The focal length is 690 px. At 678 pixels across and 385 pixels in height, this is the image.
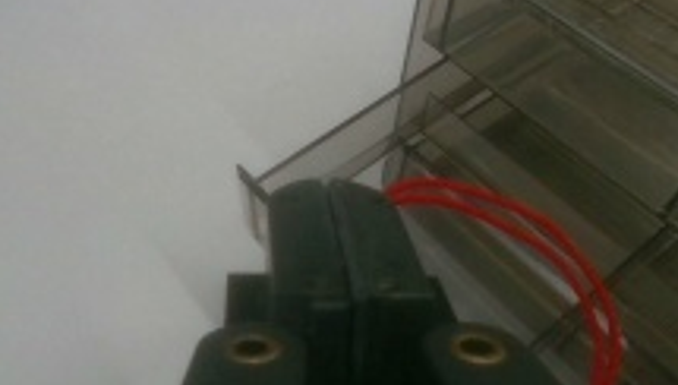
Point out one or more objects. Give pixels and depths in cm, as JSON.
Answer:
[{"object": "drawer", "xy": [474, 149], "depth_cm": 21.4}]

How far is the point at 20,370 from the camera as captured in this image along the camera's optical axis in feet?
0.679

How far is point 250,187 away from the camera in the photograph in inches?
6.98

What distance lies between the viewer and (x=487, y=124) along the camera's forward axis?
8.13 inches

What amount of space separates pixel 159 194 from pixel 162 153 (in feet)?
0.065

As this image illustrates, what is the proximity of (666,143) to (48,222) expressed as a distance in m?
0.196

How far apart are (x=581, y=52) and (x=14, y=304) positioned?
18.7cm

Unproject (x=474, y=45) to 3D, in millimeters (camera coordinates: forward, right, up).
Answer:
(189, 36, 39)

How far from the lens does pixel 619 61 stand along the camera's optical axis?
15.7 centimetres

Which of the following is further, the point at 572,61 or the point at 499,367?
the point at 572,61

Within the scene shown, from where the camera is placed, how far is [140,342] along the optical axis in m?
0.216

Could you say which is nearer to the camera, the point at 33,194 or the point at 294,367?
the point at 294,367

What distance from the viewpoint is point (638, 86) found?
0.514 feet

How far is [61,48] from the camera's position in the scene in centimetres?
29.2

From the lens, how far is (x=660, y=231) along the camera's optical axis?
186 mm

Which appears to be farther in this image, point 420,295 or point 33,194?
point 33,194

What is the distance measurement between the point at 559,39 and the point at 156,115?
16.5cm

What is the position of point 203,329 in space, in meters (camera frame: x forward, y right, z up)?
(0.221, -0.045, -0.045)
